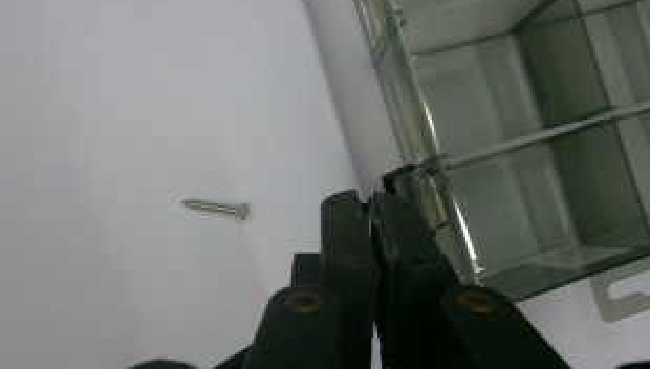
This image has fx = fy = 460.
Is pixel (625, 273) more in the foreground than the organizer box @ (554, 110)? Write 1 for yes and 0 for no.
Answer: 1
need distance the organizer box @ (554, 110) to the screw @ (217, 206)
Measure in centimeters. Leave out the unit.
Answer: 14.0
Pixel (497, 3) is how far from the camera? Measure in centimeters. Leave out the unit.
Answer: 15.9
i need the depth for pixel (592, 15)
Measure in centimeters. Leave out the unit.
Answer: 20.2
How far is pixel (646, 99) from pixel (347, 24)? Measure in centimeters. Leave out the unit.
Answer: 13.6
